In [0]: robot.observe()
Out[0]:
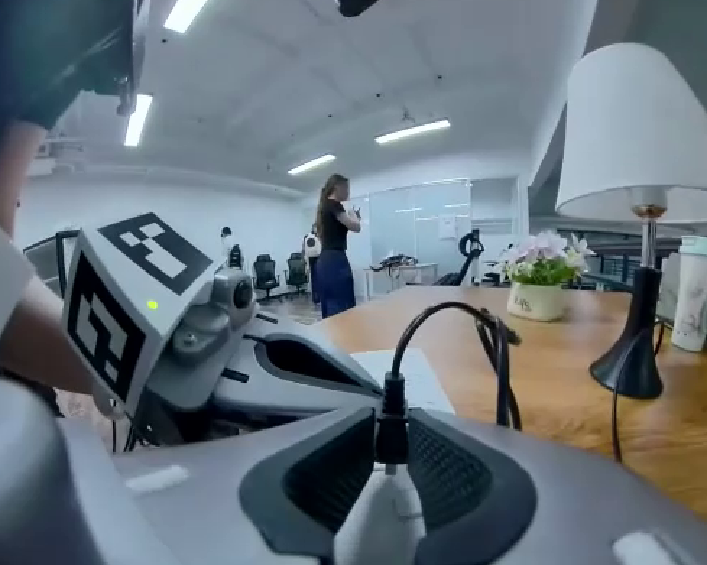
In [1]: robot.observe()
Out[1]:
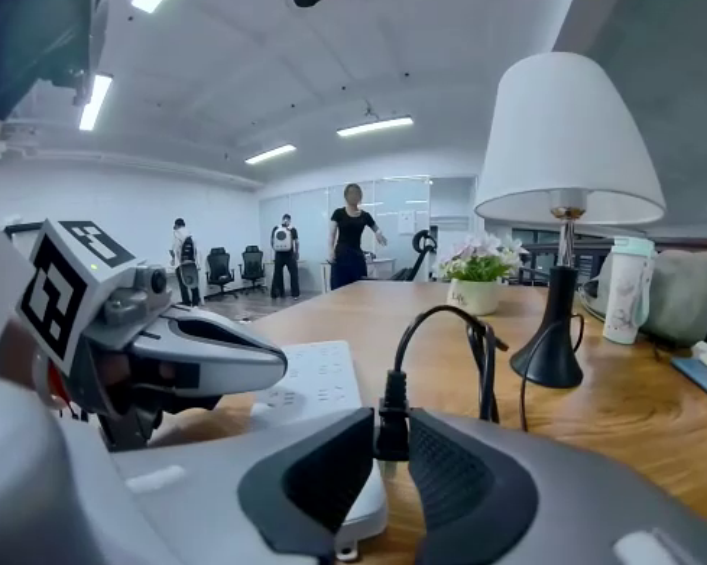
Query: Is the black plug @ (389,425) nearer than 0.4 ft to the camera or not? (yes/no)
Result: Yes.
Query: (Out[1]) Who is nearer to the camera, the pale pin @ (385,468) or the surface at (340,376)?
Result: The pale pin @ (385,468).
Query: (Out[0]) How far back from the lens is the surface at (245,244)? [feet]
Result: Roughly 16.4 ft.
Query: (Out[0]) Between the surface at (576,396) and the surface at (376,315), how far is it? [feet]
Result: Roughly 1.4 ft.
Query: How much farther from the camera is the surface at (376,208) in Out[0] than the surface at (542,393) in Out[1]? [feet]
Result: 15.0 ft.
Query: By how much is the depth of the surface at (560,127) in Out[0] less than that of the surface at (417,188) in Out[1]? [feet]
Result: 9.0 ft.
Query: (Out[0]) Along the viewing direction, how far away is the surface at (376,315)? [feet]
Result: Roughly 1.8 ft.
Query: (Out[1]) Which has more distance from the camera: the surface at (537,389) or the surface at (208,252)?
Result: The surface at (208,252).
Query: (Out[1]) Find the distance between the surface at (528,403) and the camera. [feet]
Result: Roughly 0.5 ft.
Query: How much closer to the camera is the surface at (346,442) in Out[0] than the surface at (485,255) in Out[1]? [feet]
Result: 1.1 ft.
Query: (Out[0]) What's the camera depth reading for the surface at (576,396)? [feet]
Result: Roughly 0.4 ft.
